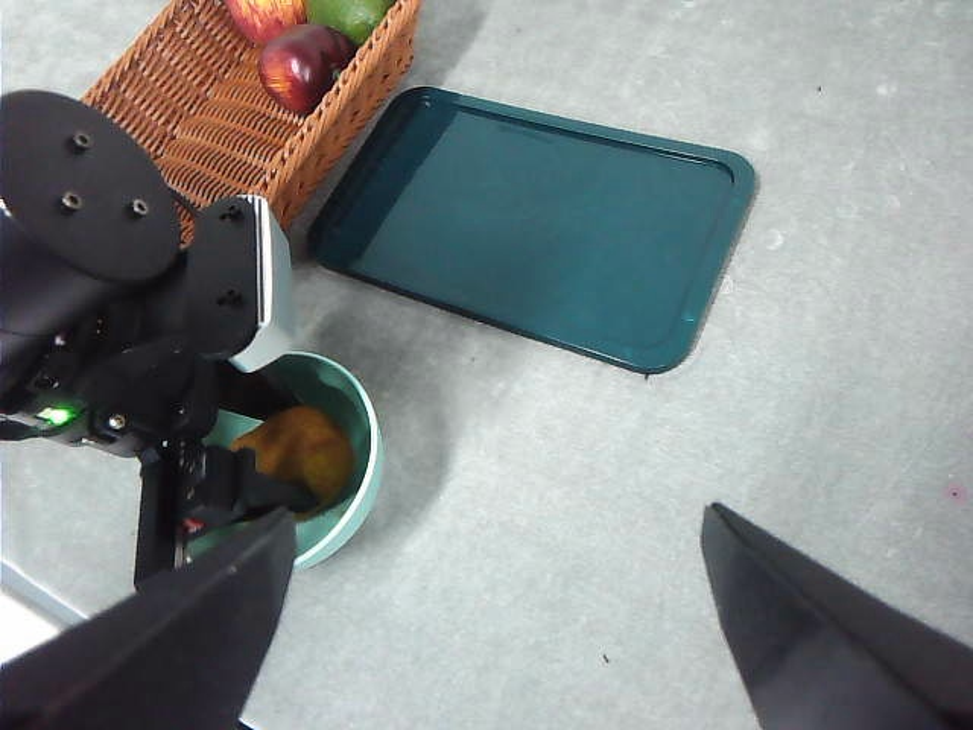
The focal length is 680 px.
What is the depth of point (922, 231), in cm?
39.9
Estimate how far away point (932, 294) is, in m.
0.38
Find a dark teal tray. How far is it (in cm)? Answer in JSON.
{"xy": [548, 221], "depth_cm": 44.4}
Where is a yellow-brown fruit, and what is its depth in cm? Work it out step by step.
Pixel: (298, 447)
Edges: (266, 421), (347, 485)
Span in the image = sqrt((347 - 266)^2 + (485 - 421)^2) = 103 px
True span ≈ 5.4 cm
Distance = focal length * true span / span in the image = 680 * 5.4 / 103 = 35.7 cm
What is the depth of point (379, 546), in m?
0.37
